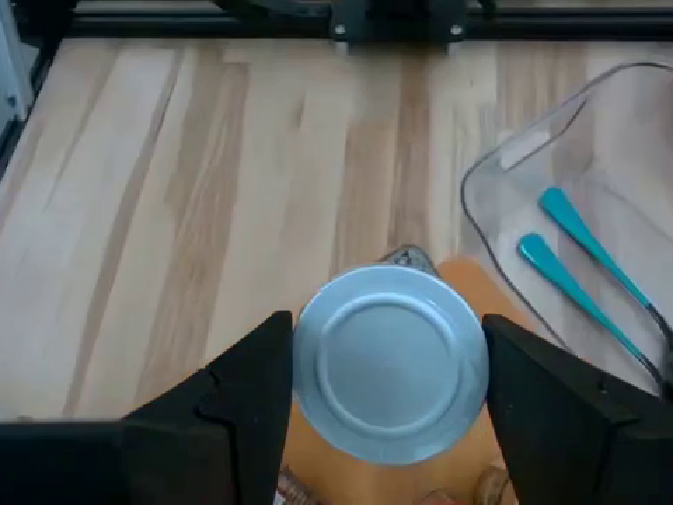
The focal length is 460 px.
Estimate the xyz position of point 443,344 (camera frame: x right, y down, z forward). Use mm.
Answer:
(23, 20, 98)

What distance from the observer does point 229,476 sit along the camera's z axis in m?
0.062

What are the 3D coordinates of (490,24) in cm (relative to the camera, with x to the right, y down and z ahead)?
(14.4, -21.3, 42.4)

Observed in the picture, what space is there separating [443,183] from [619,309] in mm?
161

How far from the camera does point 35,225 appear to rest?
0.404 metres

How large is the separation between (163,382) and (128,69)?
320 mm

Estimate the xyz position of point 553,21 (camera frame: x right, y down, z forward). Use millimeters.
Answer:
(200, -213, 416)

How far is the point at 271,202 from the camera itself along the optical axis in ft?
1.275

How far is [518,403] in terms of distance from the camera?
0.274ft

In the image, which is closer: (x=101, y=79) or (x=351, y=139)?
(x=351, y=139)

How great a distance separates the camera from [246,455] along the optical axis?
68mm

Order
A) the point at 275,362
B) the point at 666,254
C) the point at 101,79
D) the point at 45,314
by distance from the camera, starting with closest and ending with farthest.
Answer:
the point at 275,362
the point at 666,254
the point at 45,314
the point at 101,79

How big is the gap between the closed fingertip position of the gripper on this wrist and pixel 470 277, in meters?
0.184

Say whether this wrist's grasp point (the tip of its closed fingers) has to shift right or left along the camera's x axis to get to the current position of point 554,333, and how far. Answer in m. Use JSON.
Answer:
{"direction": "right", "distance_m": 0.144}

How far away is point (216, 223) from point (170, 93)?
6.20 inches

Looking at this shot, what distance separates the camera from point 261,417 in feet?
0.246

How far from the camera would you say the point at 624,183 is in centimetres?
36.1

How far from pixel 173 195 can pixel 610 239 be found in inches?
14.15

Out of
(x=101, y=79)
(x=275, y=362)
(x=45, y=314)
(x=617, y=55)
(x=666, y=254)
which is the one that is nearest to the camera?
(x=275, y=362)

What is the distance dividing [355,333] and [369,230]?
10.74 inches

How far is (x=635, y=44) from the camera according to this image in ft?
1.348

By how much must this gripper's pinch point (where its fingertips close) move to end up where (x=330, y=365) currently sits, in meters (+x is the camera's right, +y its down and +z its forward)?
(-0.014, 0.006, -0.009)

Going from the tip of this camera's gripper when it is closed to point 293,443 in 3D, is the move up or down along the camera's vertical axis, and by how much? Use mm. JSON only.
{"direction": "down", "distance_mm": 113}

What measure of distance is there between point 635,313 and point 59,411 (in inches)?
16.84

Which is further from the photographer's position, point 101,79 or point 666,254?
point 101,79

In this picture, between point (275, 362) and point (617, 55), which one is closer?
point (275, 362)

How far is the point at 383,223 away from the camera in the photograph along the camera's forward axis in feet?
1.216
